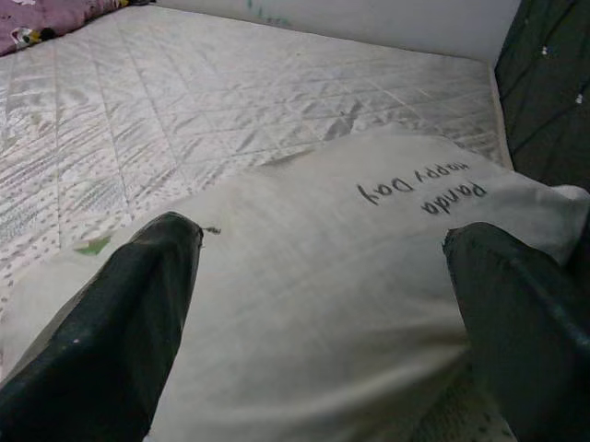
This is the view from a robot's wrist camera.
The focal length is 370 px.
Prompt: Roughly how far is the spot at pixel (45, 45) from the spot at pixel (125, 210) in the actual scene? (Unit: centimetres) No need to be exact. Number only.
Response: 80

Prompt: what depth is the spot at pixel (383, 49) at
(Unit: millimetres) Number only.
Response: 1158

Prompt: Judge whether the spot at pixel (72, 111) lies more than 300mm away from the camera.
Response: Yes.

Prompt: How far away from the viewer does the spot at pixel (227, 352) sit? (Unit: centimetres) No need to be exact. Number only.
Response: 24

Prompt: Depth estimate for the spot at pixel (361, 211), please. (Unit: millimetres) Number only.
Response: 336

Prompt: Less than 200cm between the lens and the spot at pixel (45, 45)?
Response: Yes.

